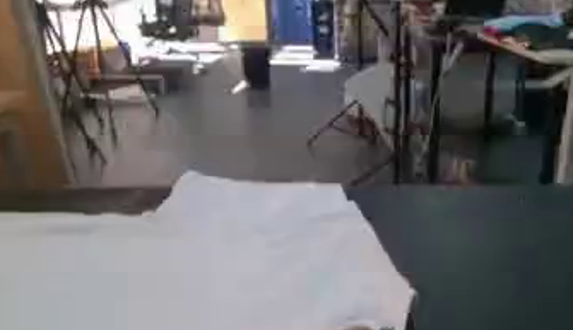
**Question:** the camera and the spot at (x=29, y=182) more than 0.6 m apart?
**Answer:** Yes.

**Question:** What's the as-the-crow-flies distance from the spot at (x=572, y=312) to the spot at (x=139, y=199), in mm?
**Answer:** 472 mm.

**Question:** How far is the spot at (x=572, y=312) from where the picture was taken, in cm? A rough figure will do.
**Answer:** 39 cm.

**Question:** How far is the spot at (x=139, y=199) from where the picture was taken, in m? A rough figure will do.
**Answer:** 0.66 m.

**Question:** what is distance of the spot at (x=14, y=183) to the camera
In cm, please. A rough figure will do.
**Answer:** 139 cm.

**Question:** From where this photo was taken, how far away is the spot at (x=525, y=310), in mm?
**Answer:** 393 mm.

